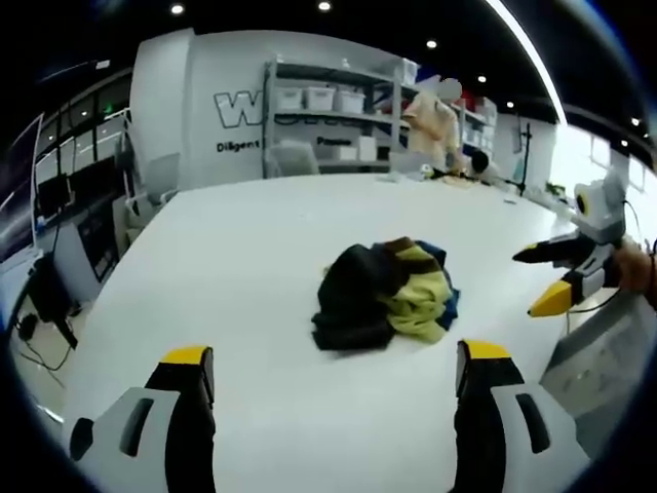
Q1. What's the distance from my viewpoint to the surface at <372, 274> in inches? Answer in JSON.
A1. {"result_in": 8.9}

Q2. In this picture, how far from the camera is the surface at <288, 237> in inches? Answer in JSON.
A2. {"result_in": 17.8}

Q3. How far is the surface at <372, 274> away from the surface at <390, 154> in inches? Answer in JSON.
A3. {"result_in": 53.7}

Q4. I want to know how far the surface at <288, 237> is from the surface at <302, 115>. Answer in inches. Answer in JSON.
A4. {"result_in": 90.6}

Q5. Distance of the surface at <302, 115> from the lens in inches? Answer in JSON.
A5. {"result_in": 86.1}

